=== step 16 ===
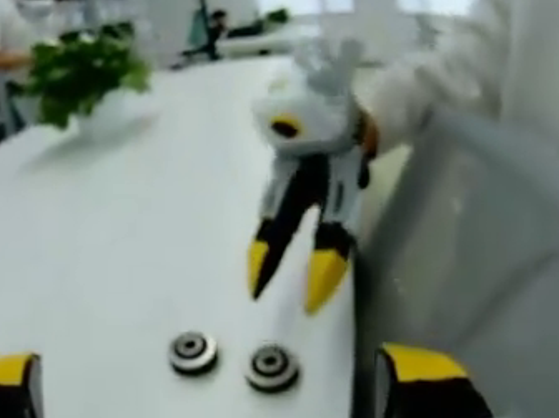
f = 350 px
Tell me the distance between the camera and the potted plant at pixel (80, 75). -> The photo places the potted plant at pixel (80, 75) at a depth of 0.699 m.
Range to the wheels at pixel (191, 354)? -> The estimated depth of the wheels at pixel (191, 354) from the camera is 0.268 m.
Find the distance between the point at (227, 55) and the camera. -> The distance between the camera and the point at (227, 55) comes out to 3.145 m.
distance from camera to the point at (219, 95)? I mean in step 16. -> The point at (219, 95) is at a depth of 1.112 m.
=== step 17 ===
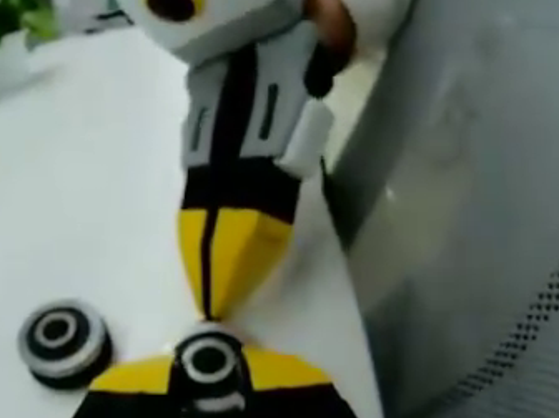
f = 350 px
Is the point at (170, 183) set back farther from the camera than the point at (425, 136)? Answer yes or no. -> yes
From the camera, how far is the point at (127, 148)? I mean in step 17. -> Relative to the camera, the point at (127, 148) sits at a depth of 0.311 m.
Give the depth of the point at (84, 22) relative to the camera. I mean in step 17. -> Measured from the camera, the point at (84, 22) is 3.954 m away.
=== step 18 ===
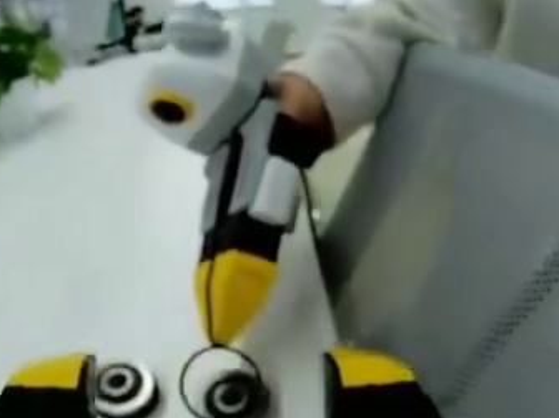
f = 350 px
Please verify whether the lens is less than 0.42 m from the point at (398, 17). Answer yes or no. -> yes
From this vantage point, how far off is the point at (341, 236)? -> The point at (341, 236) lies at roughly 0.305 m from the camera.
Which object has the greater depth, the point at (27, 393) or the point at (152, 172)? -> Comparing how far the point at (27, 393) and the point at (152, 172) are from the camera, the farther is the point at (152, 172).
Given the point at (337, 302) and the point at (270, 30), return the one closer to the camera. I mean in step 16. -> Looking at the point at (337, 302) and the point at (270, 30), the camera sits closer to the point at (337, 302).
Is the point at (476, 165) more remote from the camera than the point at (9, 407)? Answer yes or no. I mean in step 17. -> yes
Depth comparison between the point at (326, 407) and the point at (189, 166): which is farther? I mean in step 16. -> Out of the point at (326, 407) and the point at (189, 166), the one further from the camera is the point at (189, 166).
